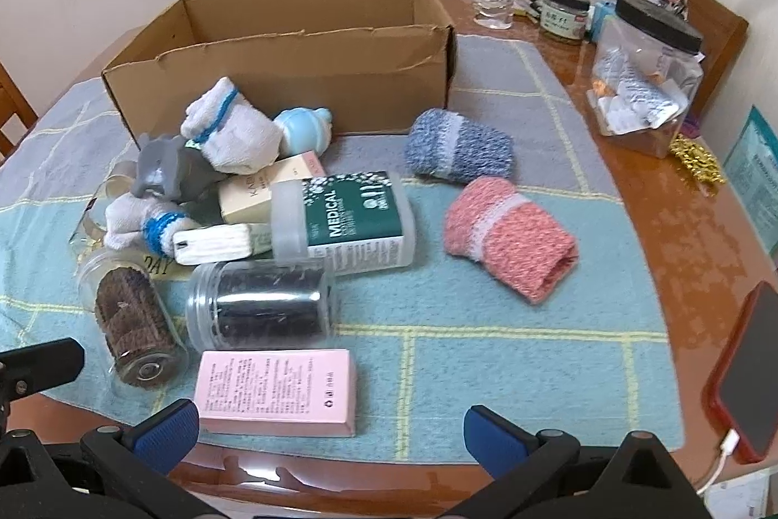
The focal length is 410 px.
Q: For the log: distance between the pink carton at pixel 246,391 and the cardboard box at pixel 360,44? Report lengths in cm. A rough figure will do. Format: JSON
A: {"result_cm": 24}
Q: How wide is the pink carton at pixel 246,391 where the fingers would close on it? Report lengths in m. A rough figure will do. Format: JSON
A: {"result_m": 0.04}
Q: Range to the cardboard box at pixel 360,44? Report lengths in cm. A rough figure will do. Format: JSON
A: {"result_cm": 25}
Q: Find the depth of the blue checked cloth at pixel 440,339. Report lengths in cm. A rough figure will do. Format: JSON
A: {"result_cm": 23}
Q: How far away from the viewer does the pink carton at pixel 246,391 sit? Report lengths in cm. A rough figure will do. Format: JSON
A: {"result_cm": 19}
